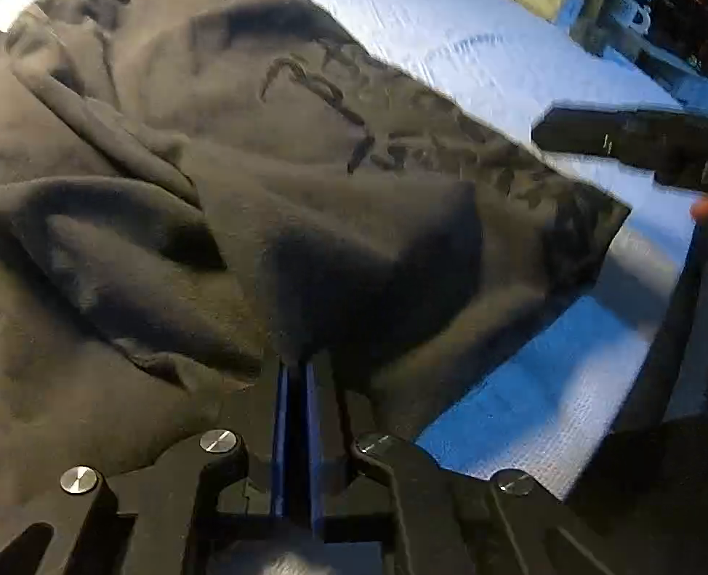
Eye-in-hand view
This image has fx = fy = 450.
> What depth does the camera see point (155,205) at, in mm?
133
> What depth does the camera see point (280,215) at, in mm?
122
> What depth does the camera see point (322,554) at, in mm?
118
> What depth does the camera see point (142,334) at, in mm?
123
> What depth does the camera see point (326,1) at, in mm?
351
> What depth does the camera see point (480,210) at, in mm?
173
